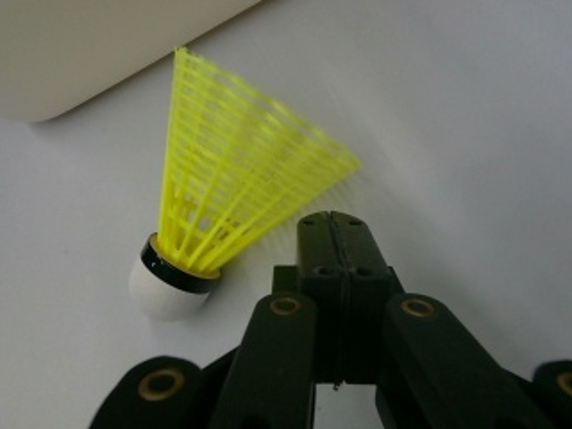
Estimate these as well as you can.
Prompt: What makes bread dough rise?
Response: Gas produced by yeast

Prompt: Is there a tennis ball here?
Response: No, there is no tennis ball in view.

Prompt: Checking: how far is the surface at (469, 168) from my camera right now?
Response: ~5.2 inches

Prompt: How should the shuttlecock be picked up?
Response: Grip it gently by its firm rounded base so the thin plastic skirt isn't crushed.

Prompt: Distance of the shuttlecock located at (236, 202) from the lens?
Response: ~5.2 inches

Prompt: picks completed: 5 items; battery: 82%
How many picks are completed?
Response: 5 items have been picked so far.

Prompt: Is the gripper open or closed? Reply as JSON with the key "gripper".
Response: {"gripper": "closed"}

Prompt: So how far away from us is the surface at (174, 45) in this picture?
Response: ~7.0 inches

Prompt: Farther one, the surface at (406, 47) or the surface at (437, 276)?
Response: the surface at (406, 47)

